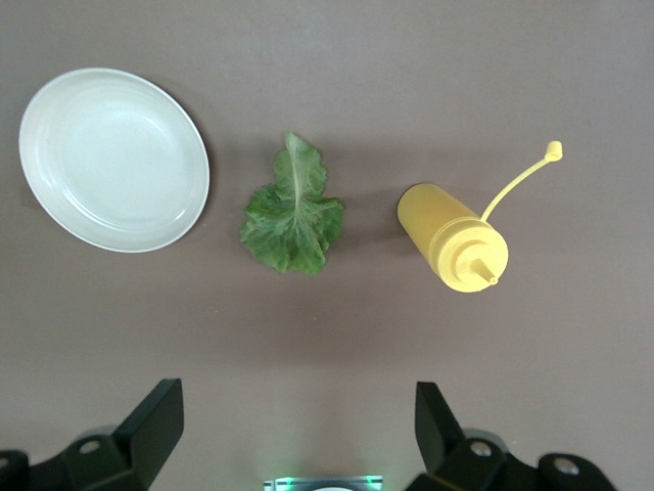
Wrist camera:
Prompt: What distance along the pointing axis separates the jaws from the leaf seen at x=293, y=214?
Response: Along the gripper's pointing direction, the leaf seen at x=293, y=214 lies ahead of the fingertips by 30.7 cm.

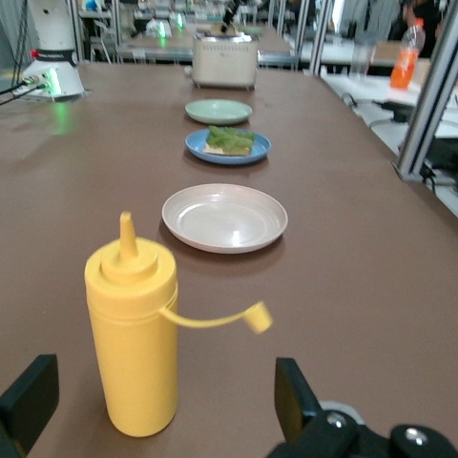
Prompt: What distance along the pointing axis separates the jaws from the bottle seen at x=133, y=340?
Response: Along the gripper's pointing direction, the bottle seen at x=133, y=340 lies ahead of the fingertips by 7.0 cm.

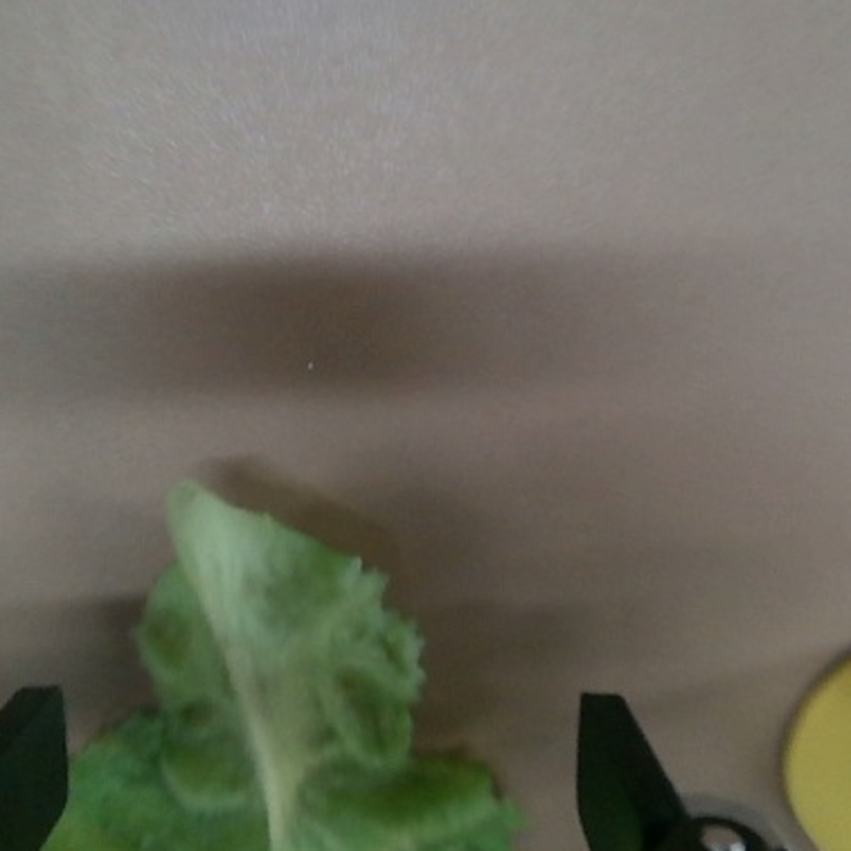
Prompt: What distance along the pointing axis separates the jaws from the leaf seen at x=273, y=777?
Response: Along the gripper's pointing direction, the leaf seen at x=273, y=777 lies ahead of the fingertips by 1.7 cm.

